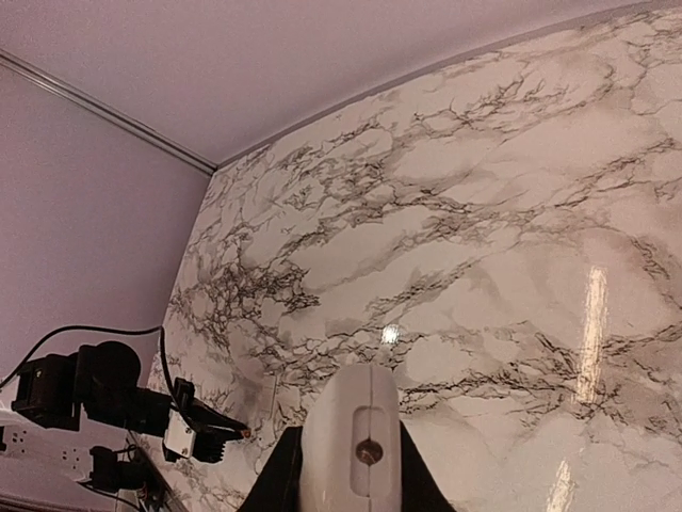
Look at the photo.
Estimate the camera's range to the spot at (558, 466).
A. 0.31 m
B. 0.19 m
B
Camera distance of the spot at (324, 188)?
A. 0.30 m
B. 0.17 m
C. 0.52 m
C
how about the spot at (634, 394), is it farther than 0.4 m from the camera
A. No
B. Yes
A
How much distance separates the camera from the spot at (591, 379)?
A. 2.08 m
B. 0.44 m
C. 0.20 m
D. 0.95 m
C
What's the depth of the spot at (266, 126) in this frame?
A. 0.36 m
B. 0.17 m
C. 0.75 m
C
what is distance between the spot at (324, 188) and the spot at (67, 306)
A. 0.42 m
B. 0.68 m
B
